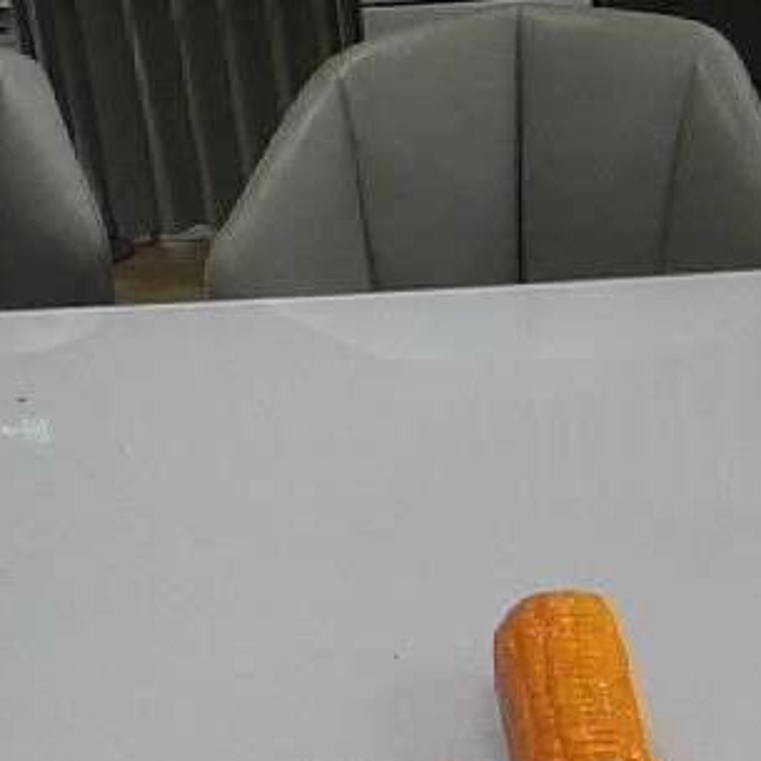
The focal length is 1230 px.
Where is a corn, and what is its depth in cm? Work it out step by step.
Pixel: (562, 669)
Opposite edges: (507, 733), (637, 701)
Size in pixels = √((637 − 507)² + (733 − 701)²) = 134 px
Actual size ≈ 4.0 cm
Depth = focal length × actual size ÷ size in pixels = 1230 × 4.0 ÷ 134 = 36.7 cm
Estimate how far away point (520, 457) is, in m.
0.605
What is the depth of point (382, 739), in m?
0.413
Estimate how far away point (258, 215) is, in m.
0.966
